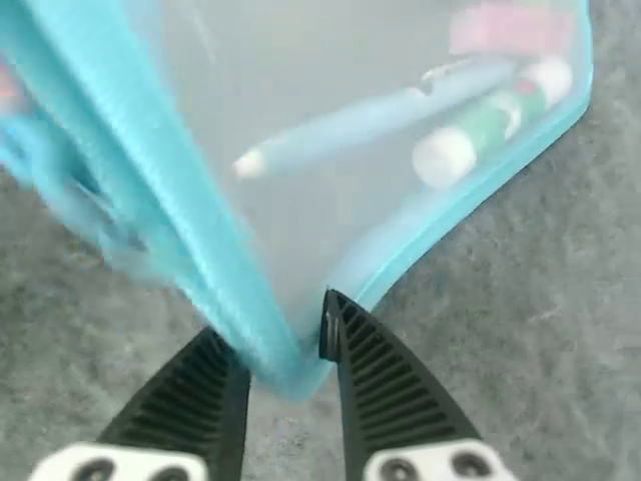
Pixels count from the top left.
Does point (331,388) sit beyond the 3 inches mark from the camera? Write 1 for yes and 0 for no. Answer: 1
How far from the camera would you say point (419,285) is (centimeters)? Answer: 19.4 centimeters.
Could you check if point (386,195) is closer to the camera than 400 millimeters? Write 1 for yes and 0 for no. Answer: 1
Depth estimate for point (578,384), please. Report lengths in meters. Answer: 0.205 meters.
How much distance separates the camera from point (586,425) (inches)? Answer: 8.1 inches.
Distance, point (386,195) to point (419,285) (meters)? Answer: 0.043 meters.
